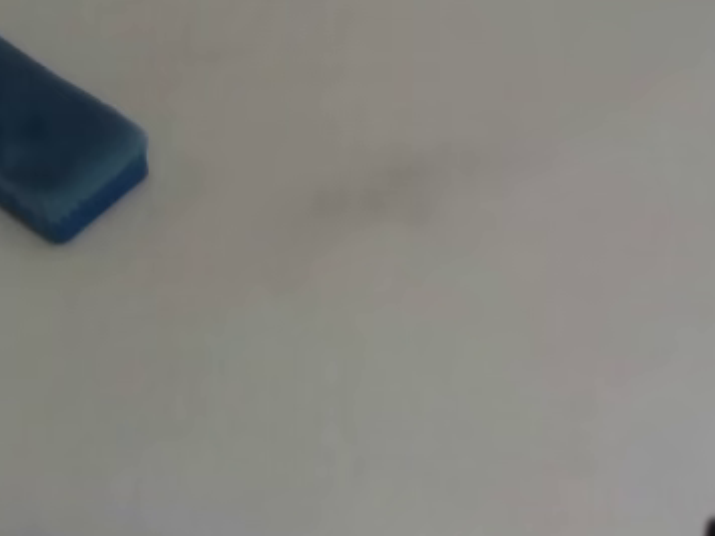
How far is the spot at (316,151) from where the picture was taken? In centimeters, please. That's 50.5 centimeters.
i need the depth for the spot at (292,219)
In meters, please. 0.482 meters, roughly.
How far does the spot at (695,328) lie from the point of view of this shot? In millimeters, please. The camera is 455 millimeters from the spot at (695,328).
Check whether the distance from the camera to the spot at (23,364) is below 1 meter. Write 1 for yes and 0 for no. 1
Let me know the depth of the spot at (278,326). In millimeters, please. Roughly 450 millimeters.
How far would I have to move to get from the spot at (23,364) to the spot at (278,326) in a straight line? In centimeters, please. Somewhere around 9.4 centimeters.
